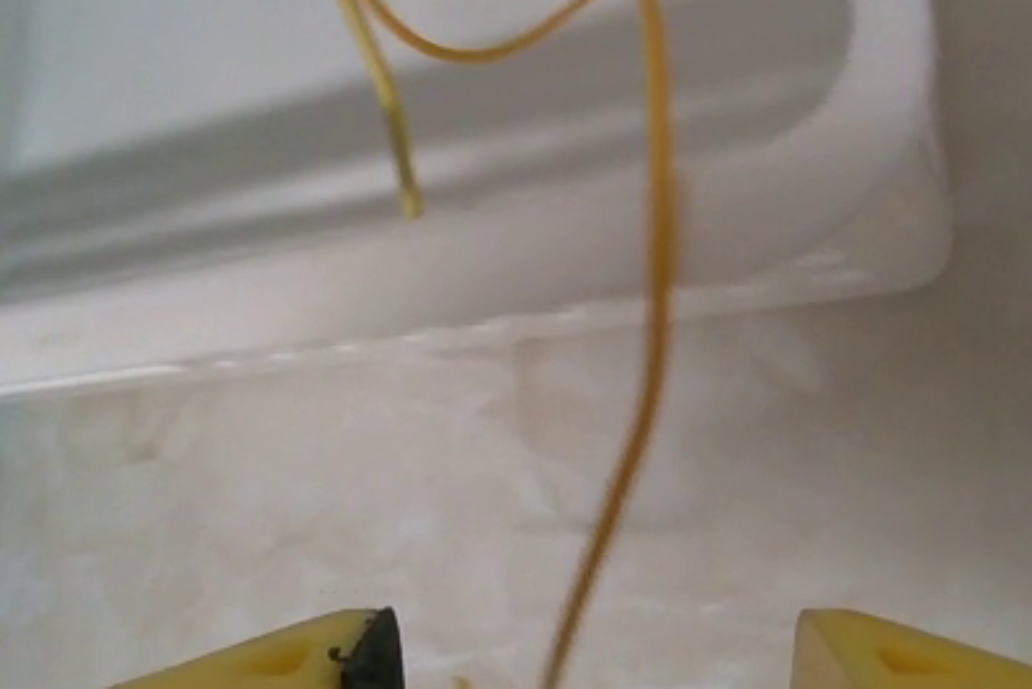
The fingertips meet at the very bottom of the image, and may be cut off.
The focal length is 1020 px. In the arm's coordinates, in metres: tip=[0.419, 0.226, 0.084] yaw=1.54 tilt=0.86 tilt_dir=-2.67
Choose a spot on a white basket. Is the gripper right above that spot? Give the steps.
White basket: pixel (76, 135)
Spot straight below the gripper: (821, 620)
Offset right in the image ≈ -0.185 m
Offset up in the image ≈ 0.115 m
Image right, in the arm's axes = (cos(yaw), sin(yaw)) = (cos(1.54), sin(1.54)) = (0.031, 1.000)
Image up, in the arm's axes = (-sin(yaw), cos(yaw)) = (-1.000, 0.031)
Move = offset right × image right + offset up × image up = -0.185 × (0.031, 1.000) + 0.115 × (-1.000, 0.031) = (-0.121, -0.181) m
Goal = tip + move = (0.419, 0.226) + (-0.121, -0.181) = (0.298, 0.045) m
Length of the move = √((-0.121)² + (-0.181)²) = 0.218 m
Lined up (within 0.02 m)? 0.218 ≥ 0.02, so no
